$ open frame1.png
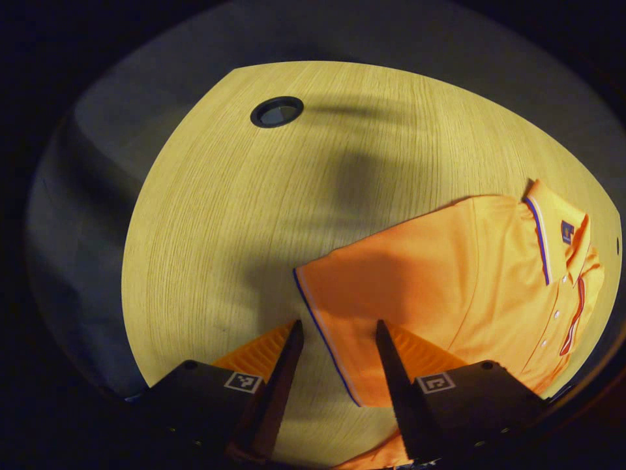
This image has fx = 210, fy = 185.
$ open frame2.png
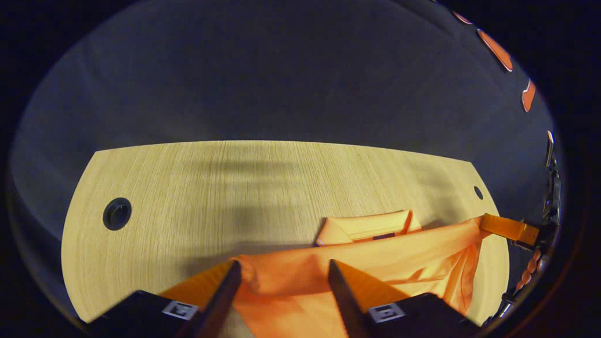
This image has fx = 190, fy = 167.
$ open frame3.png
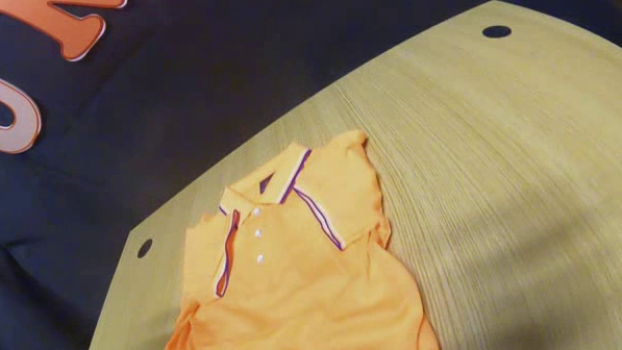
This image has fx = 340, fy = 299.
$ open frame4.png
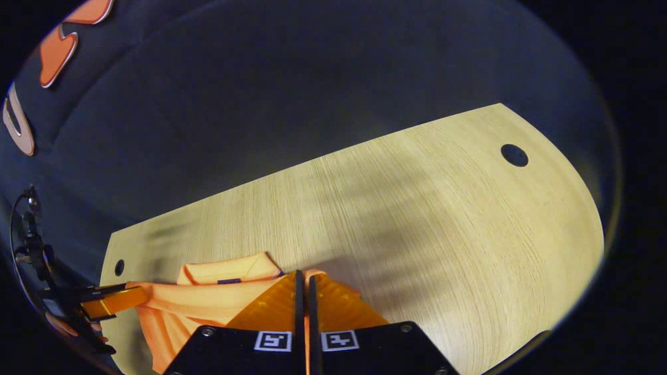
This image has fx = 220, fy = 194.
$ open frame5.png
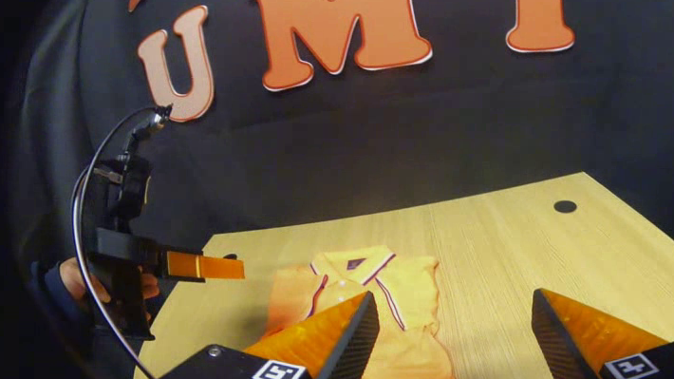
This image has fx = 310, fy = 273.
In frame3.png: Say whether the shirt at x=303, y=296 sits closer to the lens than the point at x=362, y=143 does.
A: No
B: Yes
B: Yes
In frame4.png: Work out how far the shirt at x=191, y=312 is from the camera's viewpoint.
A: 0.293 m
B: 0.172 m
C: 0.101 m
B: 0.172 m
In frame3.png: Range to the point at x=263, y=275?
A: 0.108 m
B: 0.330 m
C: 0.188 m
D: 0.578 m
B: 0.330 m
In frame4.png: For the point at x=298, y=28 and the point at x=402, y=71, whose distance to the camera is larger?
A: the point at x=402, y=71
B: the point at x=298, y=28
A: the point at x=402, y=71
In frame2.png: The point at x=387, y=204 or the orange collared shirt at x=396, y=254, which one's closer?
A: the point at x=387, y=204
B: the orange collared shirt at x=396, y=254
B: the orange collared shirt at x=396, y=254
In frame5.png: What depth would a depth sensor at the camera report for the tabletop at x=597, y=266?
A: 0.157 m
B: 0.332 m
B: 0.332 m
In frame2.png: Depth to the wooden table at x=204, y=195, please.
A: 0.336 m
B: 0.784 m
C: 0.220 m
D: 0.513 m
C: 0.220 m
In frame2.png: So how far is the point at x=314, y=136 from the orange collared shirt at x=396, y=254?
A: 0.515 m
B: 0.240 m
B: 0.240 m
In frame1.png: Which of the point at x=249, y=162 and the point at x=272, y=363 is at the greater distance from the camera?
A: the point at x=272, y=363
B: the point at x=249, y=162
B: the point at x=249, y=162
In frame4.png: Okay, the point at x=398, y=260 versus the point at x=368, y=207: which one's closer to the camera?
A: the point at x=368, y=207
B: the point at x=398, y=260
B: the point at x=398, y=260
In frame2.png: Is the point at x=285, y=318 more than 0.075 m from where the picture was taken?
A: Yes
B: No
A: Yes
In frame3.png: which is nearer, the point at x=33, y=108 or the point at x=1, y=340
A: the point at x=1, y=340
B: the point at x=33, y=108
B: the point at x=33, y=108
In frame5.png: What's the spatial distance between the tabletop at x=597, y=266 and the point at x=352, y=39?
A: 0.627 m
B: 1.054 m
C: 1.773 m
A: 0.627 m
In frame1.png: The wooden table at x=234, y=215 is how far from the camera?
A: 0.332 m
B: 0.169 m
B: 0.169 m
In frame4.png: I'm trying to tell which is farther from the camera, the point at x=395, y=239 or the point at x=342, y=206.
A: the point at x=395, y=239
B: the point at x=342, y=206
B: the point at x=342, y=206
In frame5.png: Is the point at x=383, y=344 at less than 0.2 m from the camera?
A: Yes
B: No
B: No
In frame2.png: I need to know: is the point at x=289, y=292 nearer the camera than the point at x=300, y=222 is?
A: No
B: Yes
B: Yes
